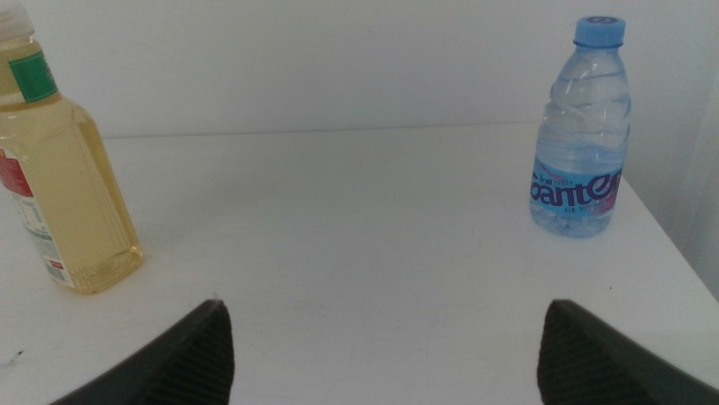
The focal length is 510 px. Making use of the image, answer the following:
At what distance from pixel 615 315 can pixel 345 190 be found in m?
0.26

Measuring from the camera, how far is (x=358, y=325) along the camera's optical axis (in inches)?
13.65

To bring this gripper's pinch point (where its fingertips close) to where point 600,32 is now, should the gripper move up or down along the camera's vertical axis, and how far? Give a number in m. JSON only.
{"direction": "up", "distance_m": 0.144}

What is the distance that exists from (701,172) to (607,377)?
62.1 cm

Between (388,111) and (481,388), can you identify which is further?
(388,111)

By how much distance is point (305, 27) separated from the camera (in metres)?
0.57

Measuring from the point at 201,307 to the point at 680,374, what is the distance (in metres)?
0.09

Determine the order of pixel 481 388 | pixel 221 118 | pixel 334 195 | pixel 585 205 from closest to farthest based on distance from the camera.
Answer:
pixel 481 388 → pixel 585 205 → pixel 334 195 → pixel 221 118

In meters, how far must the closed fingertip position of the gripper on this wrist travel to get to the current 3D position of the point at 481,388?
0.21

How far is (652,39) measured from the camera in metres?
0.55

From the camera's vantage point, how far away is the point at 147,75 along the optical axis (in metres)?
0.62

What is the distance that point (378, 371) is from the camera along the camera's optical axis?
12.33 inches

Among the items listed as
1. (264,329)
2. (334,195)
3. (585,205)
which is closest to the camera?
(264,329)

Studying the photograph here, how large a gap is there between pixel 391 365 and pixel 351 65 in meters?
0.38

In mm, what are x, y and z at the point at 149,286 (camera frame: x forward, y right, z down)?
(392, -161, 65)

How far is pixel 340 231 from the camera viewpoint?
441 millimetres

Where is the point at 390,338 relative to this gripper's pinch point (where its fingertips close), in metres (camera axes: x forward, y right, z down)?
(0.217, 0.014, 0.059)

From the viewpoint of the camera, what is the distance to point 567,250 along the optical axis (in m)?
0.41

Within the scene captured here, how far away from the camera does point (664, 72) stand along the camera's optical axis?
1.880 feet

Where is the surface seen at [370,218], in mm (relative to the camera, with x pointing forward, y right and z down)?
(456, 10, 16)

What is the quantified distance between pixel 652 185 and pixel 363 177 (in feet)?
1.28

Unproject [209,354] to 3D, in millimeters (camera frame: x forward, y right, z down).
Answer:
(101, -30, 30)

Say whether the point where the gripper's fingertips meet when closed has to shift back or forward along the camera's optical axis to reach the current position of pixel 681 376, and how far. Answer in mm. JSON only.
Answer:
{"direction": "back", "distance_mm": 36}

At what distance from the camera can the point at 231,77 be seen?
610 millimetres

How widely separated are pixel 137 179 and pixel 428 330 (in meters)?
0.36

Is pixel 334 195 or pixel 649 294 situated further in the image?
pixel 334 195

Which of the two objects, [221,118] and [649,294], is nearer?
[649,294]
